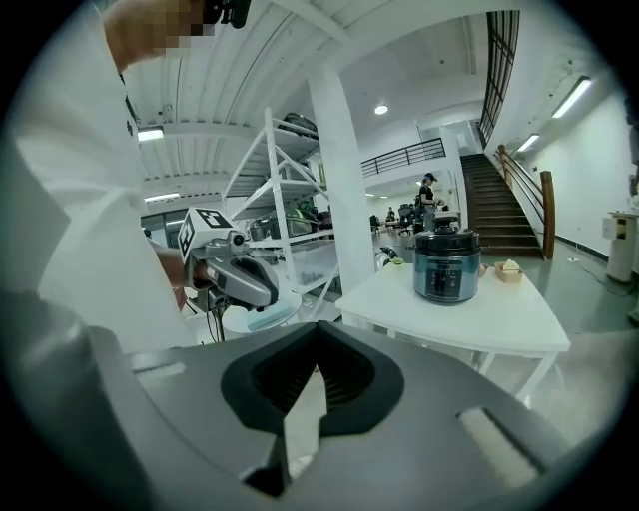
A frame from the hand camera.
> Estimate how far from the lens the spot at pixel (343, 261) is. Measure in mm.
1261 mm
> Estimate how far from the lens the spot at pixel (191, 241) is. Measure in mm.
167 mm
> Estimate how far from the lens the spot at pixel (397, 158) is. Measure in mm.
5582 mm
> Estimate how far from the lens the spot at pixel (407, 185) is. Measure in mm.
6161 mm
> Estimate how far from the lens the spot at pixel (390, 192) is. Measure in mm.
6955 mm
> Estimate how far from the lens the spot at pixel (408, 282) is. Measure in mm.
653 mm
